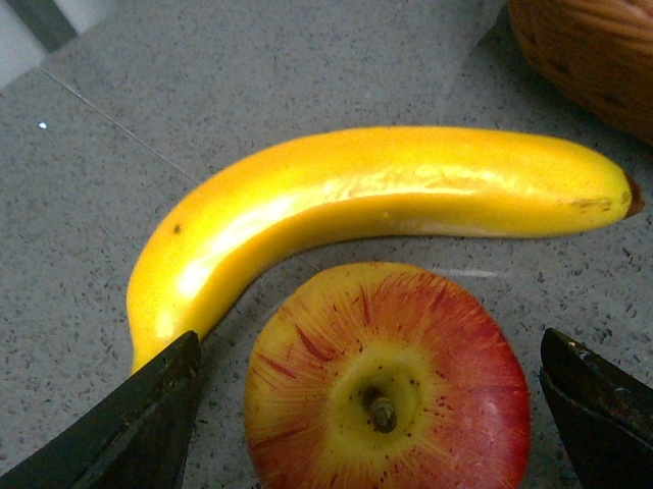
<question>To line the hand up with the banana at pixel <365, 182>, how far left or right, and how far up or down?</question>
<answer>Right 5 mm and up 20 mm.</answer>
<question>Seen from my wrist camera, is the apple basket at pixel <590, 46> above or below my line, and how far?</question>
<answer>Up 61 mm.</answer>
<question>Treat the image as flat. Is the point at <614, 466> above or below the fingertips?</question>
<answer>Below.</answer>
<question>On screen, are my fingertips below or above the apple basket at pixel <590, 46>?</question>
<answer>Below.</answer>
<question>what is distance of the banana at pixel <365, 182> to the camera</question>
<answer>138 mm.</answer>
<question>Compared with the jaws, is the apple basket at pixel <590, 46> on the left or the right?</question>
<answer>Right.</answer>
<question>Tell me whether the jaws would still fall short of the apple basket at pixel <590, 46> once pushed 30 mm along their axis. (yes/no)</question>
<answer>Yes.</answer>
